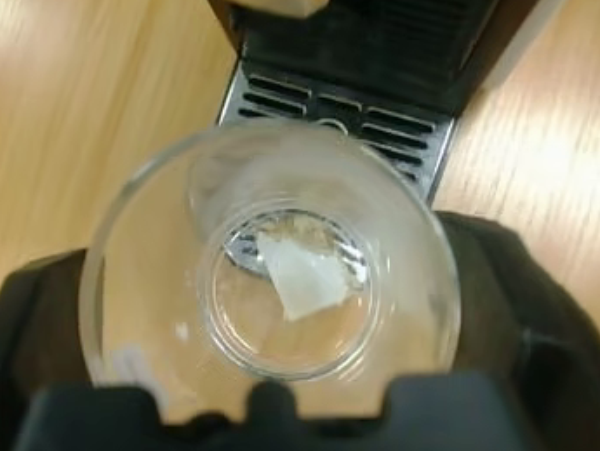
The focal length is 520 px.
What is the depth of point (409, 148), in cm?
18.4
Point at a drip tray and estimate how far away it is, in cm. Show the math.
Position in the image: (409, 136)
Edge pixels: (229, 90), (441, 161)
Size in the image = √((441 - 229)² + (161 - 90)²) = 224 px
True size ≈ 8.2 cm
Distance from the camera = focal length · true size / size in the image = 520 · 8.2 / 224 = 19.0 cm
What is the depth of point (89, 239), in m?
0.228
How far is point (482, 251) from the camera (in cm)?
9.7
